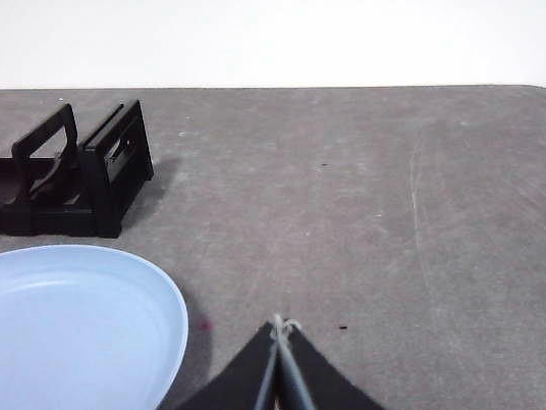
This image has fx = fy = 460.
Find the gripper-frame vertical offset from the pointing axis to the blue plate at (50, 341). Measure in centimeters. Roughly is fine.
Estimate: 9 centimeters down.
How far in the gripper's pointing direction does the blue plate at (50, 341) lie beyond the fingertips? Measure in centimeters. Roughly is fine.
Approximately 13 centimeters.
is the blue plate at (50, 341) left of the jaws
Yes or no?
Yes.
